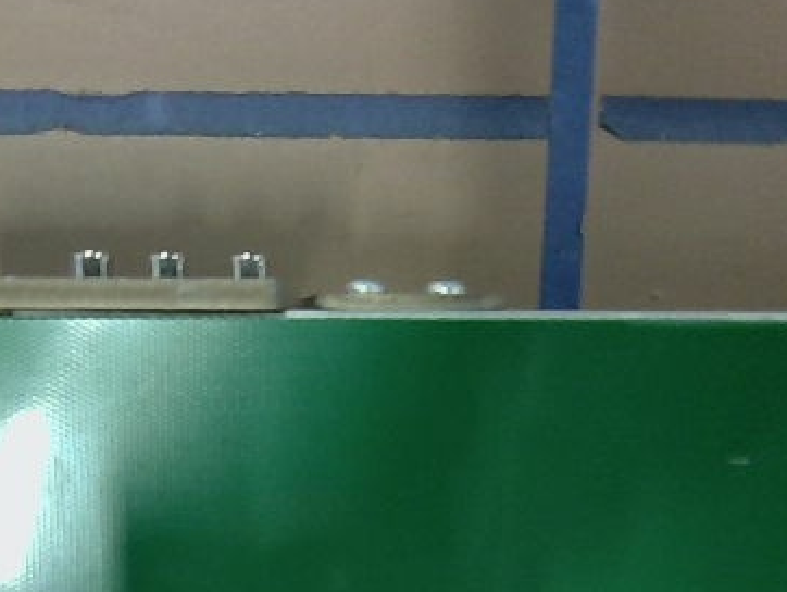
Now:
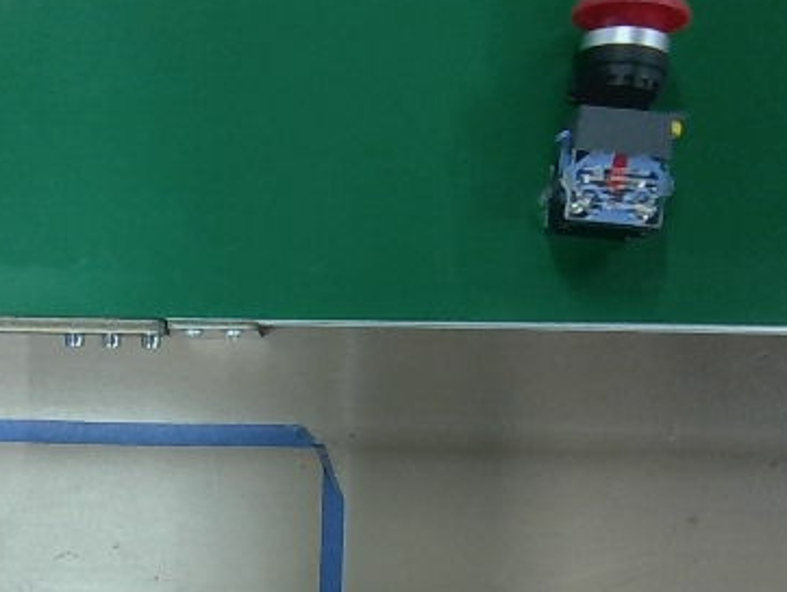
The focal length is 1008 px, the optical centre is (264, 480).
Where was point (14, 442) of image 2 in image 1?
out of view
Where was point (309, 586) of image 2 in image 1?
out of view
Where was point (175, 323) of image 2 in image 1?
out of view
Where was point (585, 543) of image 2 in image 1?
out of view
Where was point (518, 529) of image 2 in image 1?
out of view
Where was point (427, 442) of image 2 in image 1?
out of view
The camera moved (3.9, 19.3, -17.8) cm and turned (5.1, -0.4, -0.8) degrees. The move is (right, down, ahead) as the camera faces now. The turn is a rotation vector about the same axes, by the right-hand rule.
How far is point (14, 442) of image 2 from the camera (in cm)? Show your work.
In image 1: out of view, so can't triangulate
Estimated depth: about 44.4 cm
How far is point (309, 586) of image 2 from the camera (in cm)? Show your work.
In image 1: out of view, so can't triangulate
Estimated depth: about 45.0 cm
